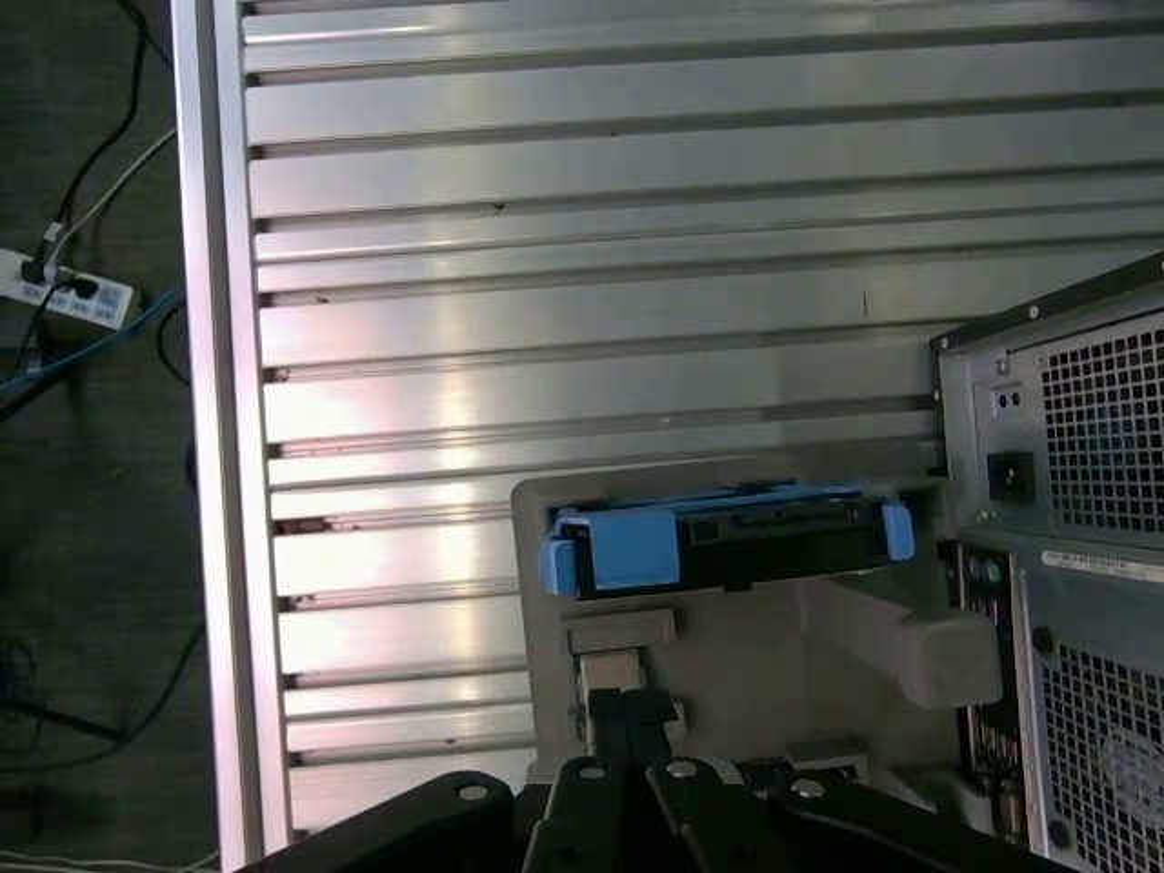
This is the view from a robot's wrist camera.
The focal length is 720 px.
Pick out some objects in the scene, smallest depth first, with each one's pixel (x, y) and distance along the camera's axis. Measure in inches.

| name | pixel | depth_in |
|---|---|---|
| blue and black cartridge | [733, 539] | 8.8 |
| gray metal computer case | [1053, 430] | 12.3 |
| white power strip | [110, 306] | 46.9 |

